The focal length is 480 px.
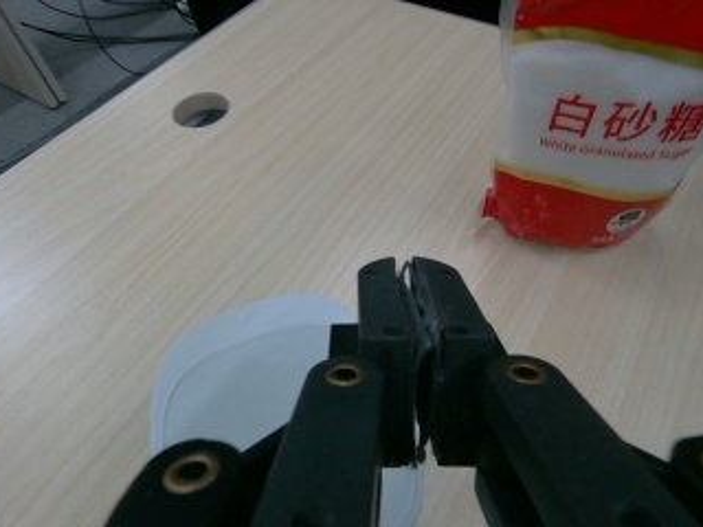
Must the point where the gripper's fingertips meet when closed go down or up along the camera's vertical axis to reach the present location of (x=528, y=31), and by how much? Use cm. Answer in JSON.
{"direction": "up", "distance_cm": 10.9}

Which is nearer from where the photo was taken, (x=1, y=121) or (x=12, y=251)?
(x=12, y=251)

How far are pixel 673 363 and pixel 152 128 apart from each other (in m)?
0.413

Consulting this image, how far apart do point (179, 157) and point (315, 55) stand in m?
0.168

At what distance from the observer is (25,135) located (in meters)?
1.445

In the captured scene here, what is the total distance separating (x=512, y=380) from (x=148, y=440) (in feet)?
0.783

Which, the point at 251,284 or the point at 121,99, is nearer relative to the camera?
the point at 251,284

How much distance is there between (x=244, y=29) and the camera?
490 millimetres

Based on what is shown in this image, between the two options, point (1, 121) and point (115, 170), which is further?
point (1, 121)

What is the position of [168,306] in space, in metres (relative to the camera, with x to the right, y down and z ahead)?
(-0.115, 0.027, 0.302)

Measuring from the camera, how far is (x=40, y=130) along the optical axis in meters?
1.455

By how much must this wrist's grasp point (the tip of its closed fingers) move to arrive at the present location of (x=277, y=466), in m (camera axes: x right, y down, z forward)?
(-0.022, 0.016, -0.057)

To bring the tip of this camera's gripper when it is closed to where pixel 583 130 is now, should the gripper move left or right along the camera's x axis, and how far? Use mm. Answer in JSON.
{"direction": "right", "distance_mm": 98}

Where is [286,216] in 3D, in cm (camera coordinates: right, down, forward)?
(-4.6, -3.3, 34.0)

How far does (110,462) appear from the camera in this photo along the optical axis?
25.0 cm

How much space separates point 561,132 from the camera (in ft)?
0.755

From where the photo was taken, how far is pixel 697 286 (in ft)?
0.945

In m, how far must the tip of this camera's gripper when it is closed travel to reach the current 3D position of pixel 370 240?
0.212

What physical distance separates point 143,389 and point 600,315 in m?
0.270

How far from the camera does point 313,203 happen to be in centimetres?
34.6

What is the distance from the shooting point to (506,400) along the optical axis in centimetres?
6.6

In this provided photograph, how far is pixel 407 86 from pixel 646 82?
0.245m

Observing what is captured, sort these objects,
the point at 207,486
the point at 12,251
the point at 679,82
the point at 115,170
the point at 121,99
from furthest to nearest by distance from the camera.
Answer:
1. the point at 121,99
2. the point at 115,170
3. the point at 12,251
4. the point at 679,82
5. the point at 207,486

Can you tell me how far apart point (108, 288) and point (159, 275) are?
3.2 centimetres

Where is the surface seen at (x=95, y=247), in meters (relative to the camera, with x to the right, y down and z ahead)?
(-0.176, -0.011, 0.334)

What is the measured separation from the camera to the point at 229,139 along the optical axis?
391 millimetres

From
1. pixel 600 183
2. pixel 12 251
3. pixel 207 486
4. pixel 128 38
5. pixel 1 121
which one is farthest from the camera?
pixel 128 38
